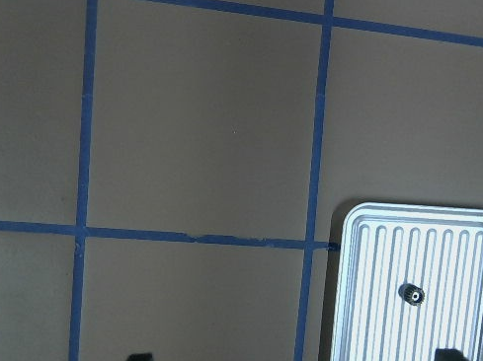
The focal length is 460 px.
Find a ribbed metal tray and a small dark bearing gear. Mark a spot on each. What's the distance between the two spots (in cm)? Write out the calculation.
Ribbed metal tray: at (451, 255), depth ~ 52.8 cm
Small dark bearing gear: at (414, 295), depth ~ 52.1 cm
Offset in the image plane ~ 6.3 cm
Depth offset = 52.8 - 52.1 = 0.7 cm
Straight-line distance = sqrt(offset in the image plane**2 + depth offset**2) = sqrt(6.3**2 + 0.7**2) = 6.3 cm
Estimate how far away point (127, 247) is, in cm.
47.8
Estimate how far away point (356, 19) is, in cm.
48.7
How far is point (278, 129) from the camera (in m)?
0.487
